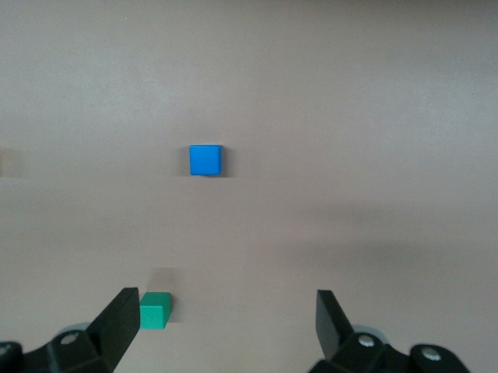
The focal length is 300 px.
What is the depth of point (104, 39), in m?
0.517
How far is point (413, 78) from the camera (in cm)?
52.9
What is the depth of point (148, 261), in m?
0.587
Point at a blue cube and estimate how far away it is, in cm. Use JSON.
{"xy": [205, 160], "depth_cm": 50.6}
